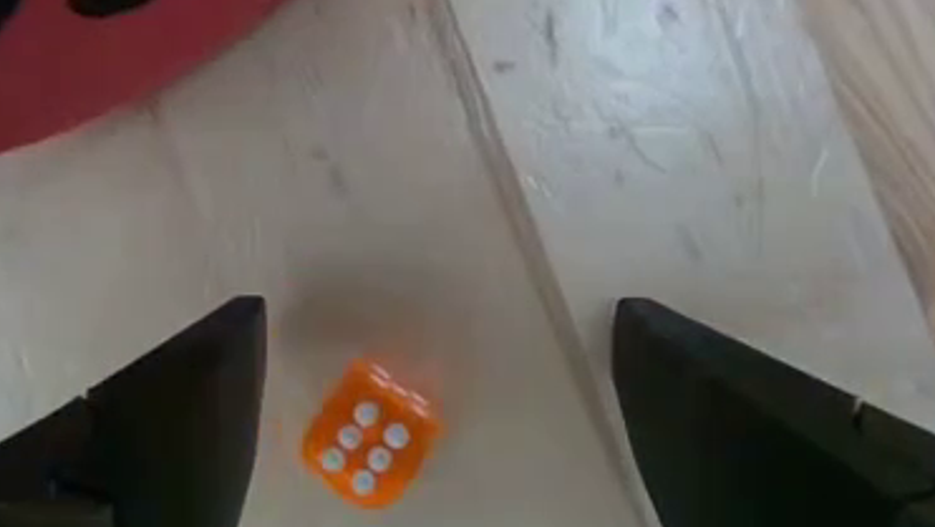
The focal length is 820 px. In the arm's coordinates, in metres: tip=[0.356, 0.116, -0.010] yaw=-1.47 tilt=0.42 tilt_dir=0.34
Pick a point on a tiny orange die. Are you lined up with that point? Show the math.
Tiny orange die: at (369, 432)
Spot straight below the gripper: (442, 325)
Gap right in the image: about -0.009 m
Gap up in the image: about -0.013 m
Image right, in the arm's axes = (cos(yaw), sin(yaw)) = (cos(-1.47), sin(-1.47)) = (0.101, -0.995)
Image up, in the arm's axes = (-sin(yaw), cos(yaw)) = (0.995, 0.101)
Move = gap right * image right + gap up * image up = -0.009 * (0.101, -0.995) + (-0.013) * (0.995, 0.101) = (-0.014, 0.008) m
New position = tip + move = (0.356, 0.116) + (-0.014, 0.008) = (0.342, 0.124) m
Distance to move = sqrt((-0.014)^2 + 0.008^2) = 0.016 m
Lined up (within 0.02 m)? 0.016 < 0.02, so yes
